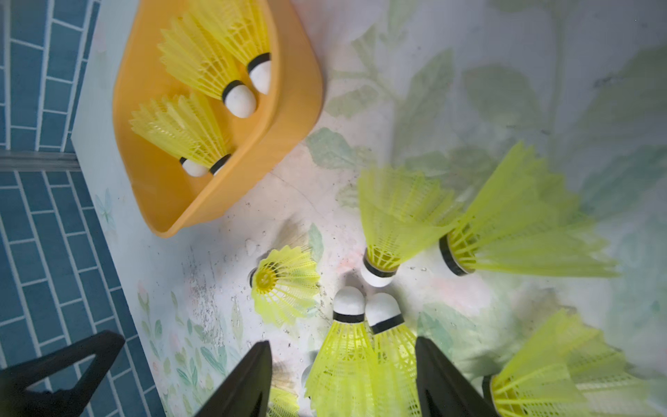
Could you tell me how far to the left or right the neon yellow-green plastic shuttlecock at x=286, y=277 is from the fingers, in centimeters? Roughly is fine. 5 centimeters to the left
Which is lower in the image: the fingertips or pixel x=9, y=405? pixel x=9, y=405
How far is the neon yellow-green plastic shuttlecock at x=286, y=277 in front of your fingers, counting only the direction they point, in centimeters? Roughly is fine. 11 centimeters
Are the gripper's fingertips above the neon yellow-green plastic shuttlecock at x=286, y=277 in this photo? no
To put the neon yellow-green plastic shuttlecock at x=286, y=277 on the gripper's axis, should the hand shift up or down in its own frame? down
